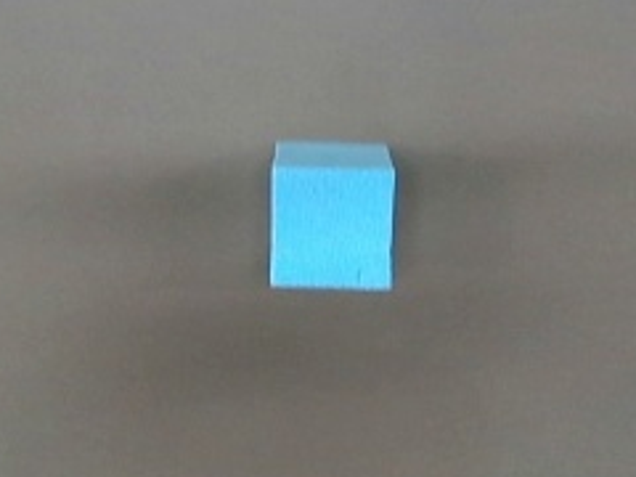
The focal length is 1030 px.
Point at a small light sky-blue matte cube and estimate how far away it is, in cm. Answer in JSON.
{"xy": [335, 189], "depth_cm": 49.8}
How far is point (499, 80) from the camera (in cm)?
54.2
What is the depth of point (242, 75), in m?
0.543
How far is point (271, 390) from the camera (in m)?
0.588
